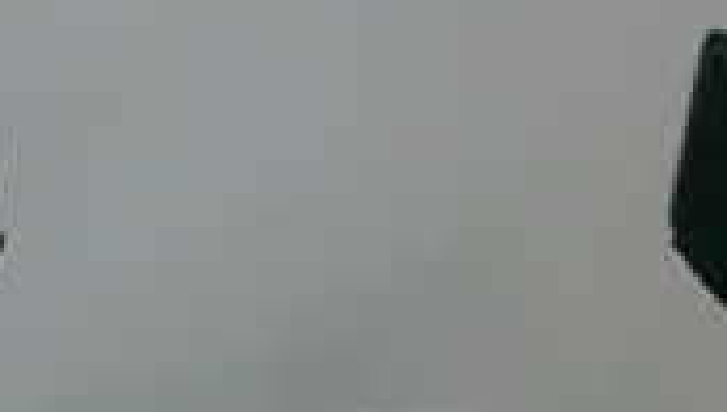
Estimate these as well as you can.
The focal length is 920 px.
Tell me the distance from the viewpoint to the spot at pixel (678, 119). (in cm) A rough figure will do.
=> 30 centimeters.
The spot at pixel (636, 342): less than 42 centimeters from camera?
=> Yes.
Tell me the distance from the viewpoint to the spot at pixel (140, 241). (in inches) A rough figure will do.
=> 10 inches.
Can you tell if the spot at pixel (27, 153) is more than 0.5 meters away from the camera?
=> No.
